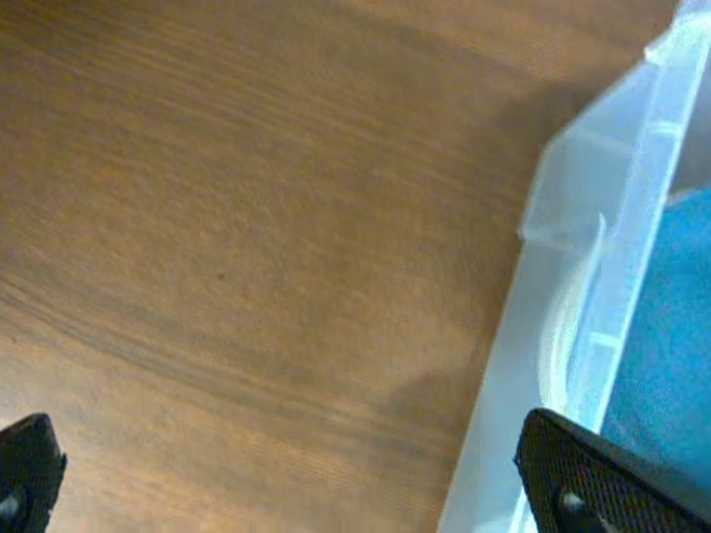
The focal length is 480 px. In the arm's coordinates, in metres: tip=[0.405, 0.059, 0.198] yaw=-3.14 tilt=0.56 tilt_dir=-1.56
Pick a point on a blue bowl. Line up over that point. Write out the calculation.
Blue bowl: at (686, 415)
Where the gripper would land: (294, 355)
Offset right in the picture ≈ 0.228 m
Offset up in the picture ≈ -0.031 m
Picture right, in the arm's axes = (cos(yaw), sin(yaw)) = (cos(-3.14), sin(-3.14)) = (-1.000, -0.002)
Picture up, in the arm's axes = (-sin(yaw), cos(yaw)) = (0.002, -1.000)
Move = offset right × picture right + offset up × picture up = 0.228 × (-1.000, -0.002) + (-0.031) × (0.002, -1.000) = (-0.228, 0.031) m
New position = tip + move = (0.405, 0.059) + (-0.228, 0.031) = (0.177, 0.090) m
Distance to move = √((-0.228)² + 0.031²) = 0.230 m
Lined up before moving (within 0.02 m)? 0.230 ≥ 0.02, so no
